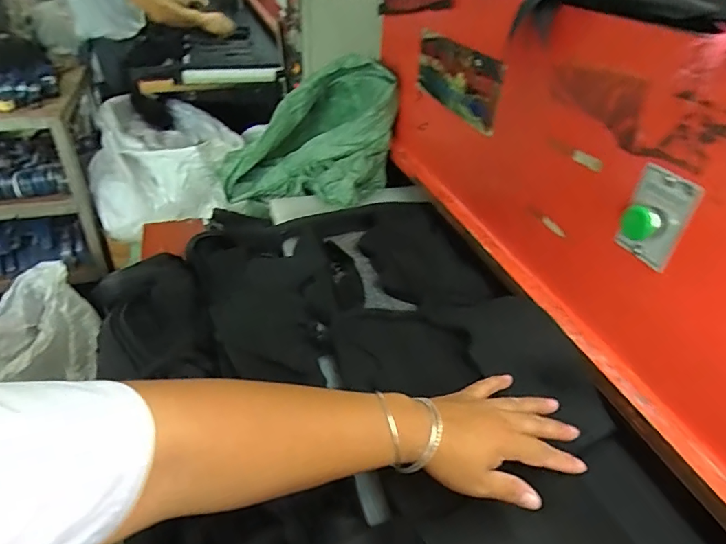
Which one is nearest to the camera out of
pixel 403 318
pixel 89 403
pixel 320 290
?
pixel 89 403

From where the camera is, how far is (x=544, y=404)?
466 millimetres

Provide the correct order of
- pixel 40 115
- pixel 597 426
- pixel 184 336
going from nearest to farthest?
pixel 597 426
pixel 184 336
pixel 40 115

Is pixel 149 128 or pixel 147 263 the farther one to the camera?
pixel 149 128

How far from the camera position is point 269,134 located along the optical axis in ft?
3.465

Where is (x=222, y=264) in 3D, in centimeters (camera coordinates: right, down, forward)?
(-21.8, -1.1, 73.7)

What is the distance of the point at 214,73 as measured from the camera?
168.0 cm

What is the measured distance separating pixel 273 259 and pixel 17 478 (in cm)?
56.8

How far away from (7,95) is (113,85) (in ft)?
1.783

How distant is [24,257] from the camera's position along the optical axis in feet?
5.423

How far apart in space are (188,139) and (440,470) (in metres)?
1.640

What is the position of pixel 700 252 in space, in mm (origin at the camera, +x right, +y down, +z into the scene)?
(303, -18, 428)

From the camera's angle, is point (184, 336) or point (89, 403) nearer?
point (89, 403)

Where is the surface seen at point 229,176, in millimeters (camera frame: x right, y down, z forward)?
(-299, -216, 1071)

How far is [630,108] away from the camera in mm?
471

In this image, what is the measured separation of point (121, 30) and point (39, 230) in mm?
732

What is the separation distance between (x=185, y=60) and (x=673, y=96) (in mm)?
1648

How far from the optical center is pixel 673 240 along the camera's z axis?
455 mm

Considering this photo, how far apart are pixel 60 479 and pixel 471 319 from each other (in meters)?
0.516

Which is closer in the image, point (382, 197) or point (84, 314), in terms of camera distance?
point (382, 197)

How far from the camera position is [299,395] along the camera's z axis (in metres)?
0.369

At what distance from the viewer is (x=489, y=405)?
43.5 cm

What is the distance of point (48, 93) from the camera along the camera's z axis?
126.7 cm
